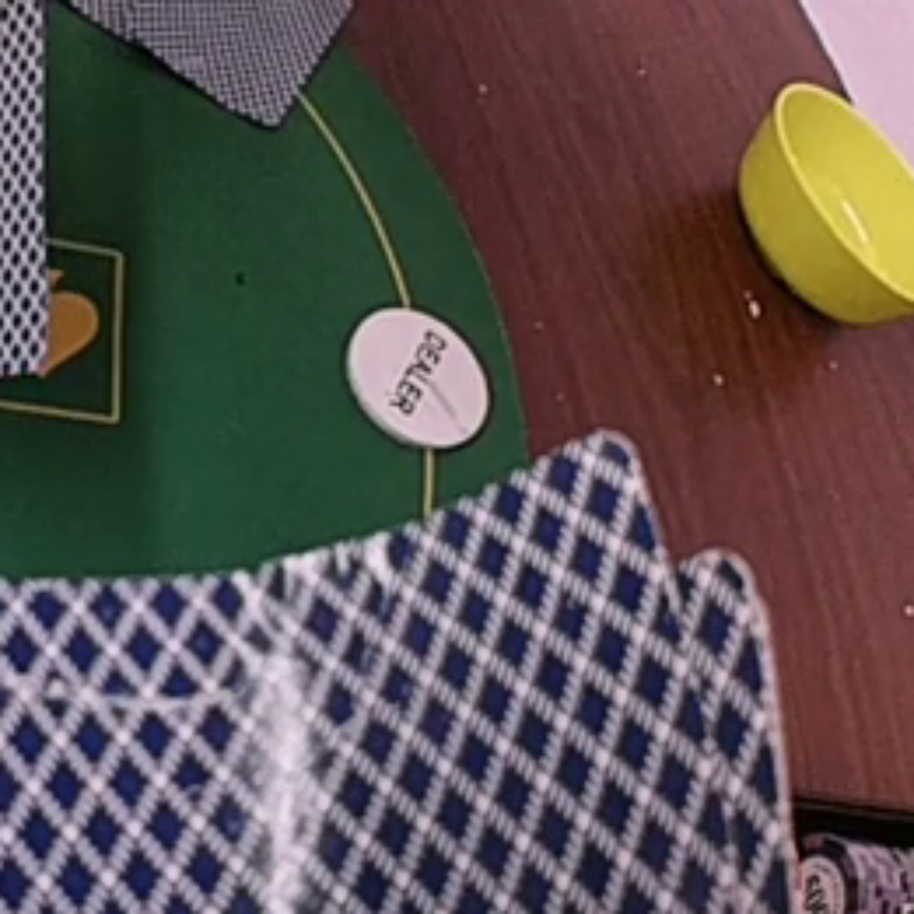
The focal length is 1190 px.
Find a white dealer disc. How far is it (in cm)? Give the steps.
Pixel: (418, 379)
Opposite edges: (362, 323), (473, 435)
Span in the image = sqrt((473 - 362)^2 + (435 - 323)^2) = 158 px
Actual span ≈ 4.7 cm
Distance from the camera = focal length * actual span / span in the image = 1190 * 4.7 / 158 = 35.4 cm
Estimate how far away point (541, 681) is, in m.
0.07
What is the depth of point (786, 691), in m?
0.39
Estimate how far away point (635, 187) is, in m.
0.44
